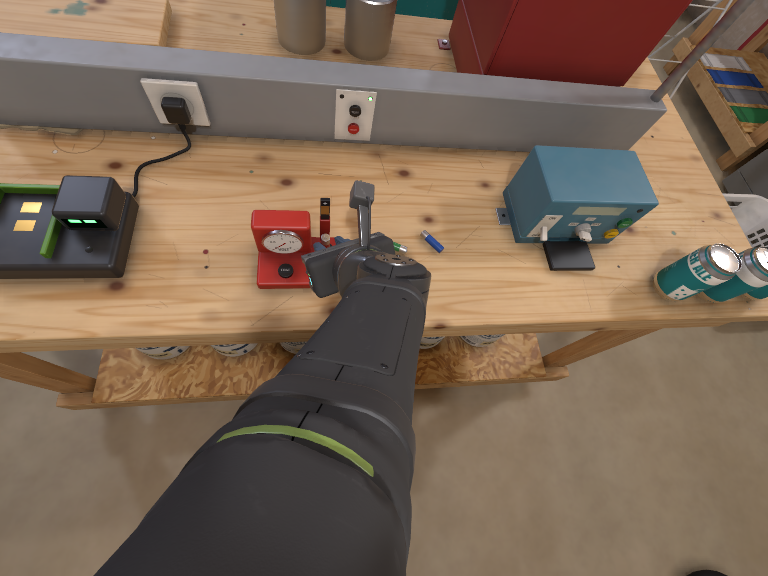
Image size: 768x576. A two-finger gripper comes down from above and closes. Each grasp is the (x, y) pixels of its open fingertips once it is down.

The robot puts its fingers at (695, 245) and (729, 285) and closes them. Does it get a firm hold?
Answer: Yes

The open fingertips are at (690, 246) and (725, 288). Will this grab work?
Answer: Yes

